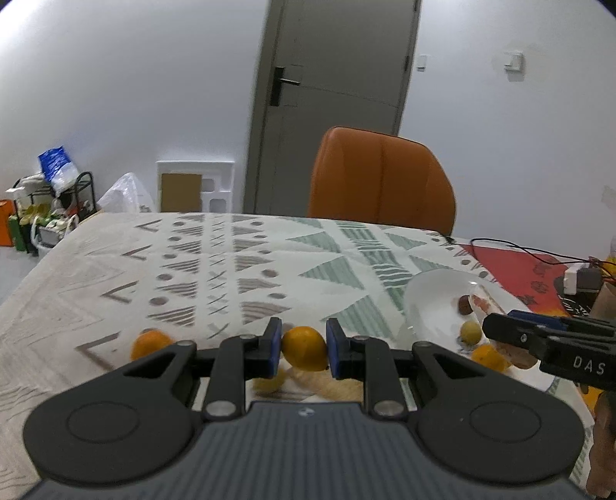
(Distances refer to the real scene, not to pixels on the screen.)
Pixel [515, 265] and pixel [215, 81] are 1.573 meters apart.
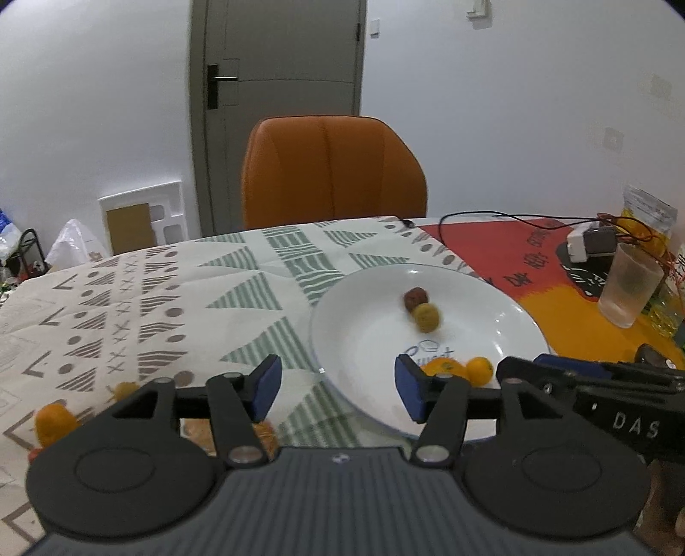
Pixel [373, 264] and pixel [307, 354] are 0.172 meters apart.
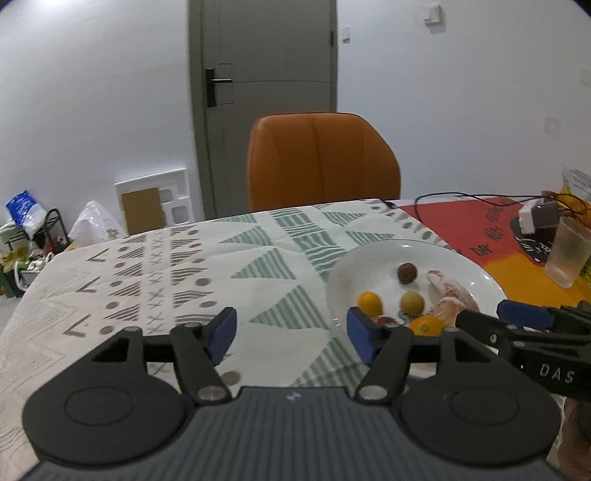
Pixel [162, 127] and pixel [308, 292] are 1.477 meters apart.
